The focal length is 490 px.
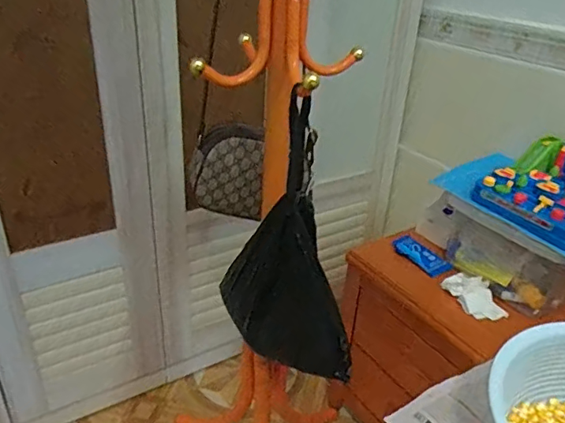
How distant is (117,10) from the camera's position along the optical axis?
86.3 cm

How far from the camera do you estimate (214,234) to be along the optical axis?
123.8 centimetres

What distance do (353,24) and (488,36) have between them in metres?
0.309

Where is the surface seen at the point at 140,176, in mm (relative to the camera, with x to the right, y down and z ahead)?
(-300, -74, 1048)

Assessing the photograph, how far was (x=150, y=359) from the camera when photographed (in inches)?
50.47

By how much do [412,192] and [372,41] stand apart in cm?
48.5

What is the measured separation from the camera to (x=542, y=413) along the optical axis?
0.541m

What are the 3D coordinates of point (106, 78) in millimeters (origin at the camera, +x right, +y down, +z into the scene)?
(-318, -240, 893)

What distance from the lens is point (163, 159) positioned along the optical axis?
1054 millimetres

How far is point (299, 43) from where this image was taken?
0.678m

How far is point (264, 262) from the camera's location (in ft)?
2.522

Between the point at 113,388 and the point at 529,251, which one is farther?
the point at 113,388

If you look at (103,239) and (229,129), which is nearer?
(229,129)

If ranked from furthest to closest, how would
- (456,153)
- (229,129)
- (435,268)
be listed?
(456,153), (435,268), (229,129)

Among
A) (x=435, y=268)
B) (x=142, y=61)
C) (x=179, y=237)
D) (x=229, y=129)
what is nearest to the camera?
(x=229, y=129)

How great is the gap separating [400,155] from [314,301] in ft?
2.578

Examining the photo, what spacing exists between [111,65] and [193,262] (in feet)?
1.742

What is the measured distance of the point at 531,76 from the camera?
1.379 metres

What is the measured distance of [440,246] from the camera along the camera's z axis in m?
1.125

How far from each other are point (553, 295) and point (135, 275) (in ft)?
2.901

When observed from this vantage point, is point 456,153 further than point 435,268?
Yes

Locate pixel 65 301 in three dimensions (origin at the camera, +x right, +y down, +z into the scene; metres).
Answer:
(-0.480, 0.200, 1.096)

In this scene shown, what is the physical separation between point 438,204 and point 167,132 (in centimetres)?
61.1
